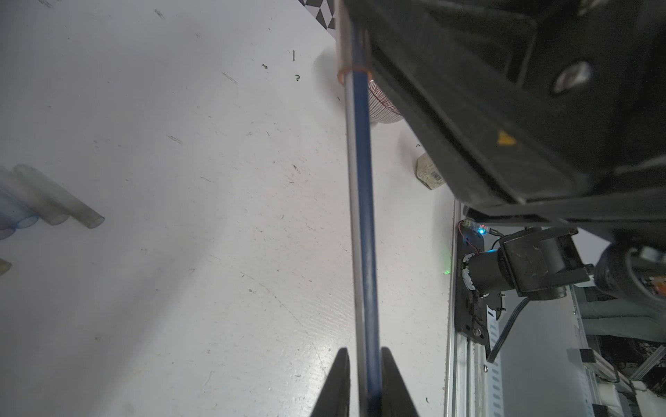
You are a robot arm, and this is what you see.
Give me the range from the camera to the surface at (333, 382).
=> Roughly 7.1 cm.
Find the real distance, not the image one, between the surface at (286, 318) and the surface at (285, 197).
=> Roughly 11.6 cm.
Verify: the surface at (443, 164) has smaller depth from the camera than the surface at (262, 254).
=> Yes.
